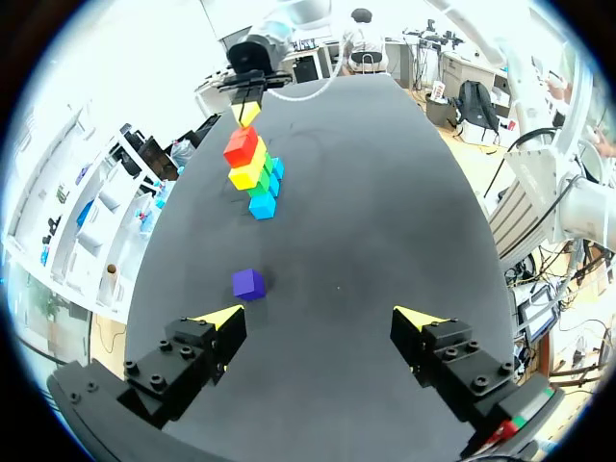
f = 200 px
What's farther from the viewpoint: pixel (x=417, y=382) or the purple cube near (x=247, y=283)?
That would be the purple cube near (x=247, y=283).
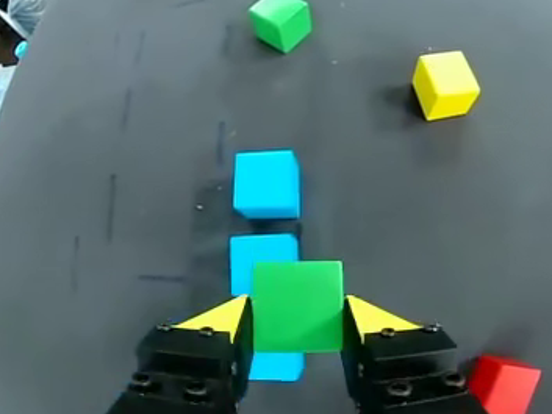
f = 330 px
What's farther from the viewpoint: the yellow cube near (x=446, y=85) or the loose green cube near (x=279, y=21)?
That would be the loose green cube.
